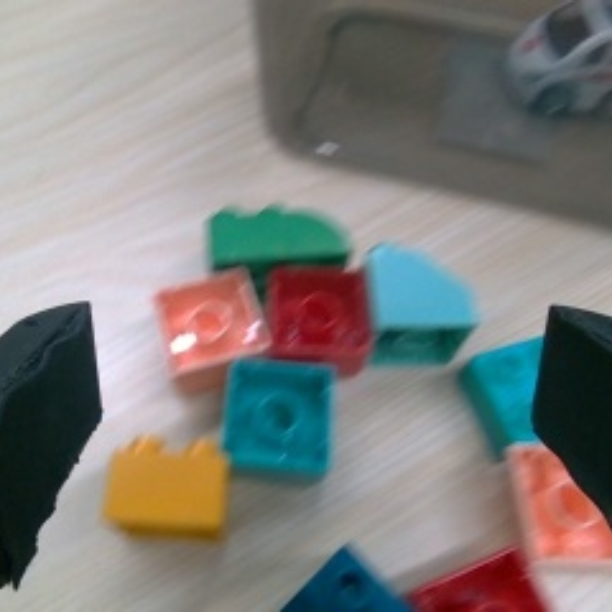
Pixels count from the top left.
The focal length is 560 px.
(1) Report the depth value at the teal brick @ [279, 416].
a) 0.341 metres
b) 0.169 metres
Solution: b)
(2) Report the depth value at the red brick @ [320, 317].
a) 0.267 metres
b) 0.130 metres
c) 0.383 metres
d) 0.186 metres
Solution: d)
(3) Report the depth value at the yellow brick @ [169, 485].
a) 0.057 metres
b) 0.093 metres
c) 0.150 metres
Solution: c)
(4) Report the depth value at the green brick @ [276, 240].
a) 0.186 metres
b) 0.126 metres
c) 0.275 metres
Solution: a)
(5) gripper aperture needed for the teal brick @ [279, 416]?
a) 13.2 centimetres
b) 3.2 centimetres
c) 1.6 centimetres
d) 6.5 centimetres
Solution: b)
